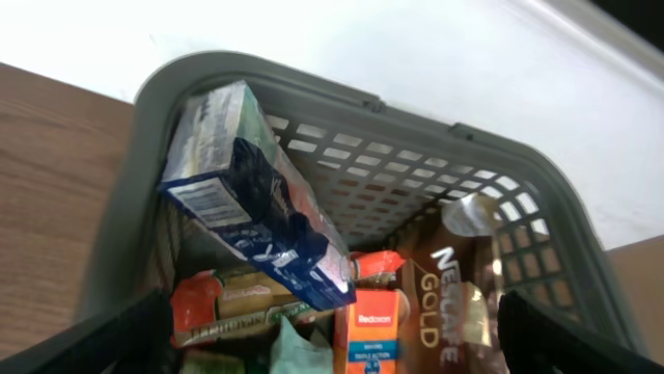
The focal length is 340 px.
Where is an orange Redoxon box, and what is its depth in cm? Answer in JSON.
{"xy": [365, 320], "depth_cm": 39.1}
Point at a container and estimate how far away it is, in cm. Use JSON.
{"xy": [386, 161], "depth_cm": 35.5}
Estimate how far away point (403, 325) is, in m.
0.402
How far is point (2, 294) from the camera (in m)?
0.336
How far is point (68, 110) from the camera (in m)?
0.446
